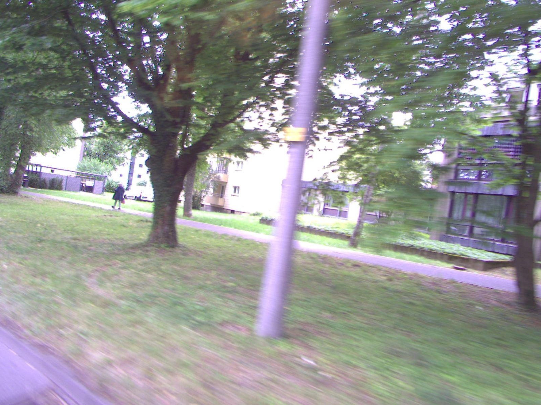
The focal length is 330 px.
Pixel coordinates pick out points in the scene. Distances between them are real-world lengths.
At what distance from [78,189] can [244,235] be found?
128 feet

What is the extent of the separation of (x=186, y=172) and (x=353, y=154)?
175 inches

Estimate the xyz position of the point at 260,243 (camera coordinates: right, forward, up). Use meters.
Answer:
(-0.38, 13.04, -1.55)

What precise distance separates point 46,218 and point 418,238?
14.1m

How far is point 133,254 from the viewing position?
8.06 metres

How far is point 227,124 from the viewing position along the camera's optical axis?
26.9 feet

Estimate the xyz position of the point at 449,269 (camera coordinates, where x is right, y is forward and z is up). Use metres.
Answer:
(6.36, 11.48, -2.30)

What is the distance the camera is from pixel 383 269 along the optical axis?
9.99 meters

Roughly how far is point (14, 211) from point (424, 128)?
630 inches

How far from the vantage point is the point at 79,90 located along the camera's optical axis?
21.1 ft

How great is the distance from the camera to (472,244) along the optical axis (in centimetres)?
1811

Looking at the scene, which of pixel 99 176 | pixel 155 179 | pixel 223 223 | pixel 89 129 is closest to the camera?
pixel 89 129

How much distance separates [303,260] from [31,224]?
866 centimetres

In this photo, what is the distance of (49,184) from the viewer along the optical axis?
43148mm

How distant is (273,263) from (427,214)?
7.16 m

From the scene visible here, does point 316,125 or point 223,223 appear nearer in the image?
point 316,125

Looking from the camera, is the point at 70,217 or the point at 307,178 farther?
the point at 70,217

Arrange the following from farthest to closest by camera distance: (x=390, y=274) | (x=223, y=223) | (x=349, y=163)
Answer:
(x=223, y=223) → (x=349, y=163) → (x=390, y=274)

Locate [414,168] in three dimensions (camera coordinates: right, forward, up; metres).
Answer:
(1.30, 2.96, 0.29)

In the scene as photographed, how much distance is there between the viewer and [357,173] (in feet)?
28.1

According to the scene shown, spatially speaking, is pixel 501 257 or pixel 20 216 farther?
pixel 501 257

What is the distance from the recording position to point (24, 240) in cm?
775

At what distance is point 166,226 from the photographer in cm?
879
